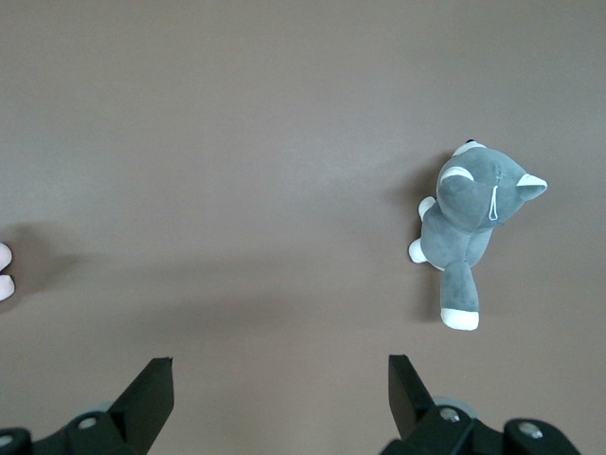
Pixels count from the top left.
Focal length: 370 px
the toy seen at (485, 187) alignment move from the gripper's centerline - Right: 24.7 centimeters / up: 7.7 centimeters.
end effector advance needed to reach the toy seen at (485, 187) - 31.8 centimeters.
